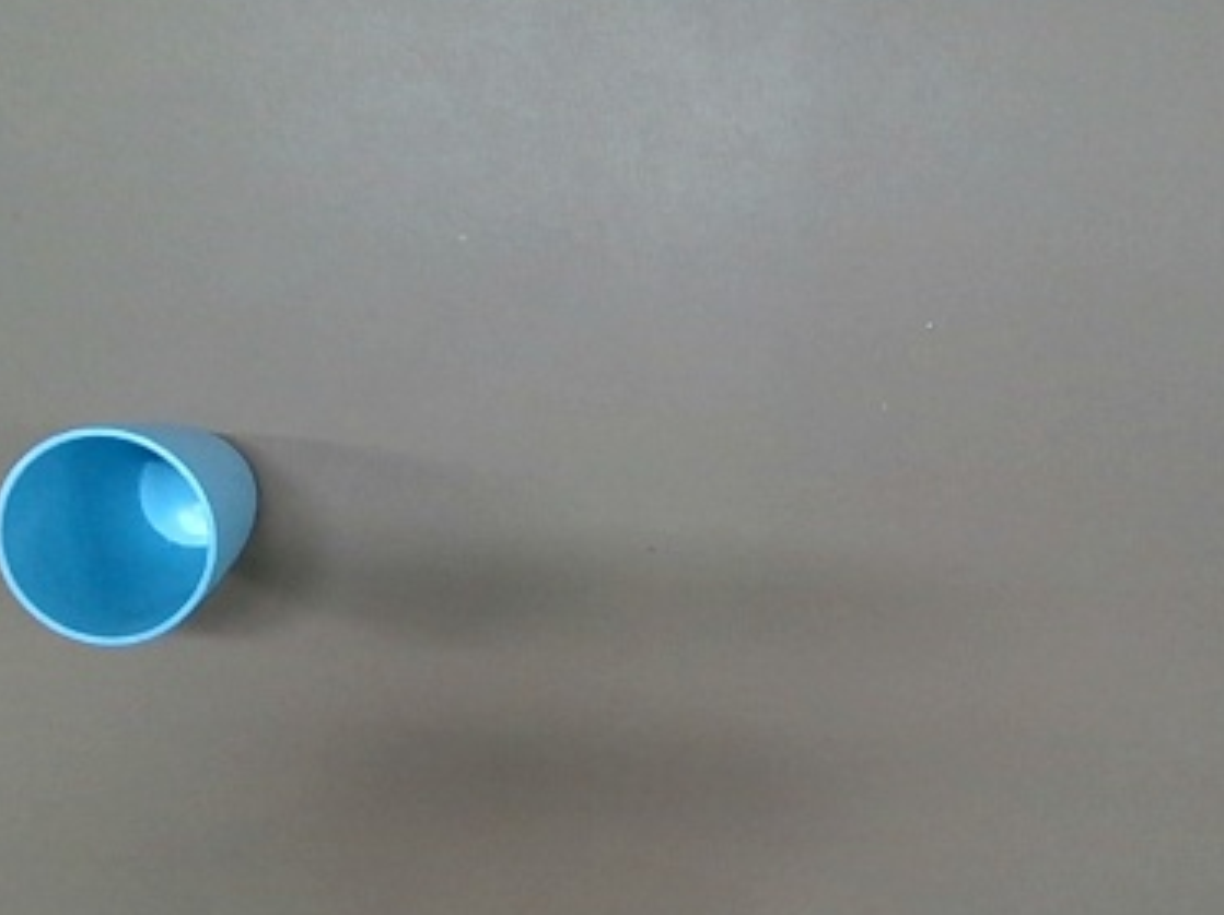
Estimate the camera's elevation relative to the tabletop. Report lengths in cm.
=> 54.4 centimetres
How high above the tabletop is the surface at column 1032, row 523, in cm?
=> 0.0 centimetres
